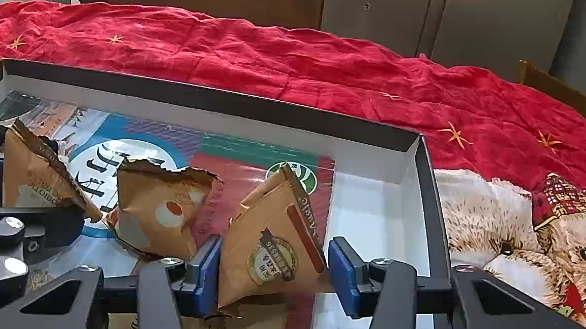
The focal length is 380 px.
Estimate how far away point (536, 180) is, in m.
0.25
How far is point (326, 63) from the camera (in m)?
0.36
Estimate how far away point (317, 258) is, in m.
0.12
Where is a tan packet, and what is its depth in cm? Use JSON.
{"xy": [270, 253], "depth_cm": 11.8}
